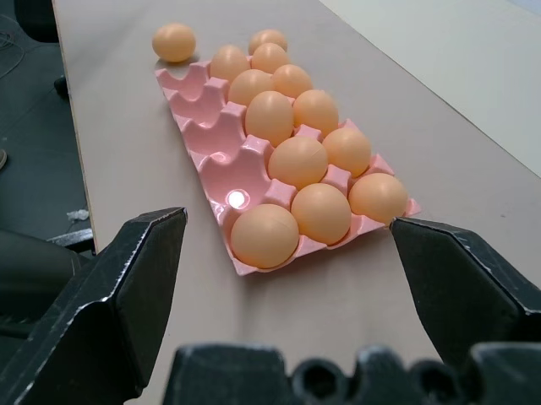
viewer distance to pixel column 330, row 105 (inches): 10.9
viewer distance to pixel column 235, row 95 (inches): 11.3
pixel column 95, row 64 depth (from camera) (inches): 14.5
greater camera distance (pixel column 154, row 37, pixel column 453, row 237): pixel column 154, row 37
point-to-point distance pixel column 330, row 105–pixel column 235, row 95 (inches): 3.2
pixel column 381, row 193 camera depth (inches): 8.8
d(pixel column 217, row 294, pixel column 381, row 193) (inches): 4.9
